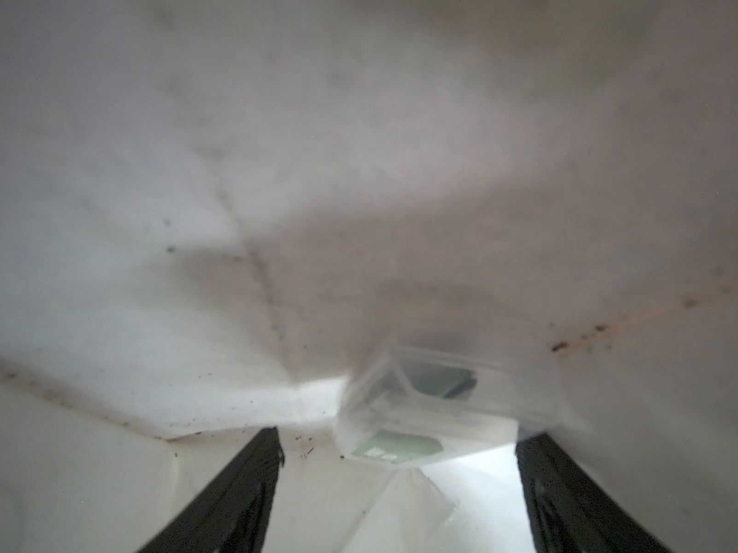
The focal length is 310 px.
Estimate depth: pixel (573, 497). Roughly is fine.
Answer: ~3 in
Estimate depth: pixel (568, 507). Roughly is fine.
Answer: ~3 in
Need depth of pixel (232, 520) from the camera. Roughly is fine.
Answer: ~3 in
Could you check which is nearer to the camera, pixel (249, 485) or pixel (46, 191)?
Answer: pixel (46, 191)
